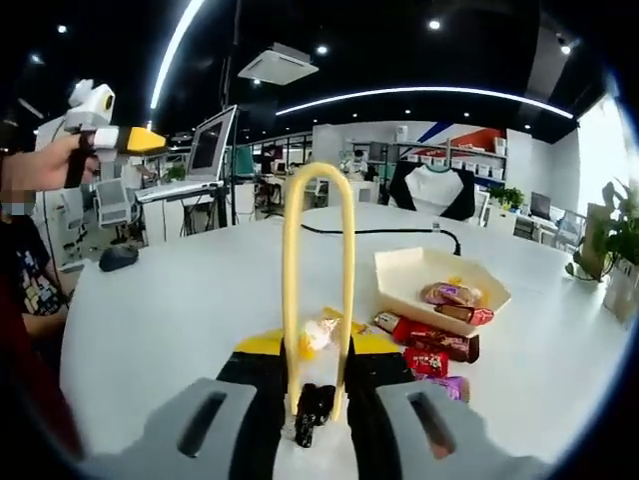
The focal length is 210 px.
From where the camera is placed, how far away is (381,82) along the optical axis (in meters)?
2.97

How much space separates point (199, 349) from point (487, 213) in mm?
2754

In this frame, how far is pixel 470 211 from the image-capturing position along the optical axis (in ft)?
2.61

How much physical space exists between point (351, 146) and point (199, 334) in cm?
590.9

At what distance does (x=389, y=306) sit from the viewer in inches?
8.28

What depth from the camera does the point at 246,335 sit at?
0.18 metres

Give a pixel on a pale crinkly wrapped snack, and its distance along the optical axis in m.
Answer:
(319, 333), 0.173 m

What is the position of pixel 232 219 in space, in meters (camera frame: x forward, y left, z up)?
(1.771, 0.755, 0.173)

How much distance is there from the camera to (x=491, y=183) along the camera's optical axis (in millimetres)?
3080

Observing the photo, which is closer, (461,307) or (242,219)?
(461,307)

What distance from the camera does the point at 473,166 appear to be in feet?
10.90

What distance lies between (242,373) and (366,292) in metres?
0.23

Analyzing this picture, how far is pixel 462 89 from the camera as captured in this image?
204.2 cm

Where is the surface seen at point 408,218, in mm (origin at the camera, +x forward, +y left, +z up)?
(754, -355, 78)

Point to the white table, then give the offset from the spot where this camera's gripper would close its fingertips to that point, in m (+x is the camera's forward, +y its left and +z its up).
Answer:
(180,300), offset (0.093, 0.186, -0.024)

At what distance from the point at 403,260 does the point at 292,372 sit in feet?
0.94

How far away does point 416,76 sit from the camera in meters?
2.50

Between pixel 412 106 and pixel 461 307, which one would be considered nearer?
pixel 461 307

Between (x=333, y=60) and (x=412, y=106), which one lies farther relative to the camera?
(x=412, y=106)
